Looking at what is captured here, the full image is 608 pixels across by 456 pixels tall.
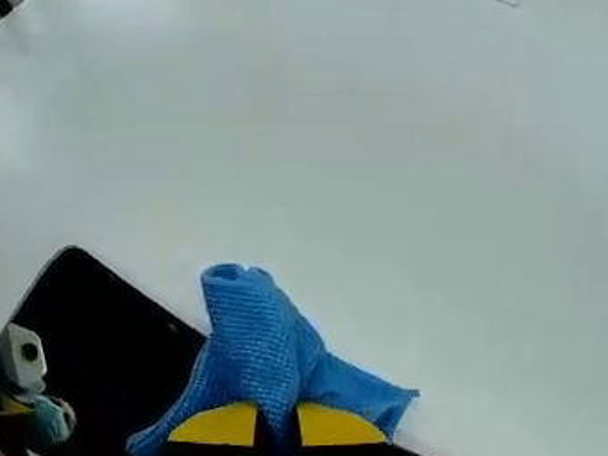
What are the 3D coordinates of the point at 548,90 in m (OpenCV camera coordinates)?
(0.169, -0.092, 0.205)

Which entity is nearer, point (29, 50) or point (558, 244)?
point (558, 244)

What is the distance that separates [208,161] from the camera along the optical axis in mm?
190

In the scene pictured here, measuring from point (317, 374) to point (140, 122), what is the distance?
0.185 metres

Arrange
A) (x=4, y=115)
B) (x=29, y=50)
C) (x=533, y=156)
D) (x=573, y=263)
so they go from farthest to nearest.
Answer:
(x=29, y=50) > (x=4, y=115) > (x=533, y=156) > (x=573, y=263)

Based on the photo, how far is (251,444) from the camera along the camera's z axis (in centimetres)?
7.8

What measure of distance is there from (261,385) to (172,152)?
144mm

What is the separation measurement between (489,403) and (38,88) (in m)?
0.392

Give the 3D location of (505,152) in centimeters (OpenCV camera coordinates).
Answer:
(11.0, -4.0, 18.0)

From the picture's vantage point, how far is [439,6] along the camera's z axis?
0.259 metres

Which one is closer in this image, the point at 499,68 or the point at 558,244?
the point at 558,244

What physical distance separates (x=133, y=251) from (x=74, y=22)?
1.149 feet

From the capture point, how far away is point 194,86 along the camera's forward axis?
0.735 feet

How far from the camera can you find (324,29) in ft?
0.805

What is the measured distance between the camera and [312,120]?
0.651ft

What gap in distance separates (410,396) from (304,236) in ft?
0.261

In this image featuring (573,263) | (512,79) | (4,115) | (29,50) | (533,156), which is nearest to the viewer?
(573,263)

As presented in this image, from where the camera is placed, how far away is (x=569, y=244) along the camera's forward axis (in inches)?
5.97

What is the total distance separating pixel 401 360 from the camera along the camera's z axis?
13.4 centimetres

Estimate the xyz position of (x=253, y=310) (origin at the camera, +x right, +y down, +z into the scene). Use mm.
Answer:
(-14, 23, 104)

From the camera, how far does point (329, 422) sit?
3.50 inches

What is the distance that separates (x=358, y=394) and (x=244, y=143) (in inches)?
5.38

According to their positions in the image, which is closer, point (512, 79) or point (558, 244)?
point (558, 244)
